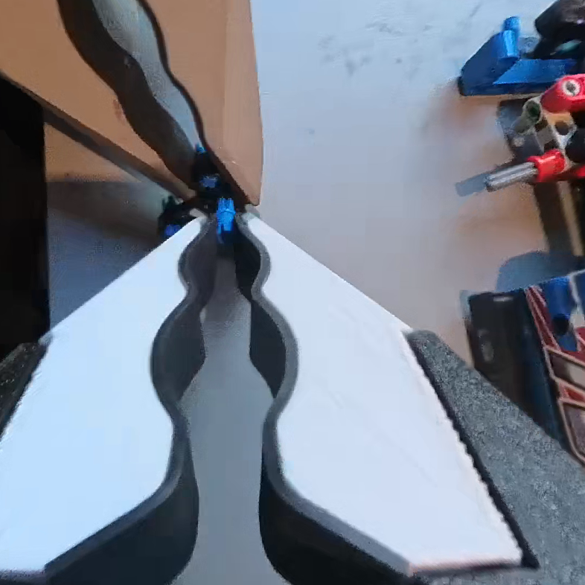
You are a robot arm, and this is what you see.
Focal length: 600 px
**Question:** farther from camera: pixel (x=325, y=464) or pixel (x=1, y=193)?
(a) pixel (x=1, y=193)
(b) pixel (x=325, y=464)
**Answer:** (a)

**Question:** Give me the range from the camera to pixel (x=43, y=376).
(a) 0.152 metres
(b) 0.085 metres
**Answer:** (b)

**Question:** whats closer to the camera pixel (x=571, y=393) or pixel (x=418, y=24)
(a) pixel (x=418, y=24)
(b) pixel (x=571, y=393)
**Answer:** (b)

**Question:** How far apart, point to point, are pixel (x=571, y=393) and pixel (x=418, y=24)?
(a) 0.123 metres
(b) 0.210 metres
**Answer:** (a)

